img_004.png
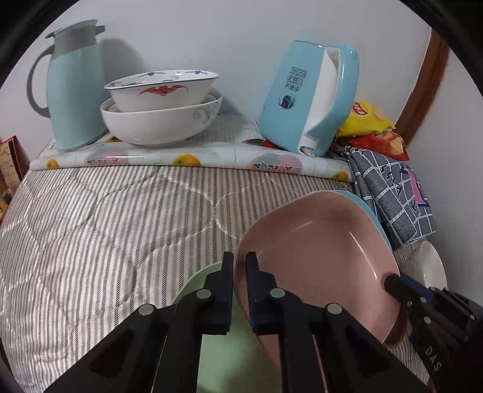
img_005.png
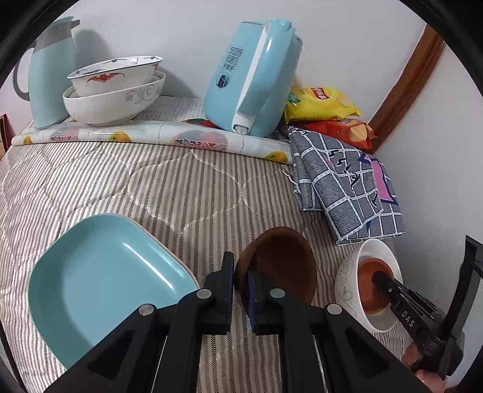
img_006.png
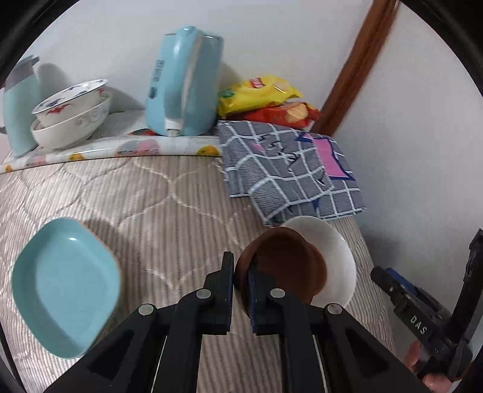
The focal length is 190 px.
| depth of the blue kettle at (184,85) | 0.199 m. |
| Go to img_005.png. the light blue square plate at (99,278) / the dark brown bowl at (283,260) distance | 0.161 m. |
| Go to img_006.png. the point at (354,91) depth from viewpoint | 0.381 m. |
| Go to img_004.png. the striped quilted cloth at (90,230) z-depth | 0.162 m. |
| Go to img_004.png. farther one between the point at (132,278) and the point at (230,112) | The point at (230,112). |
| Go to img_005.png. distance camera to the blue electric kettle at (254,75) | 0.175 m. |
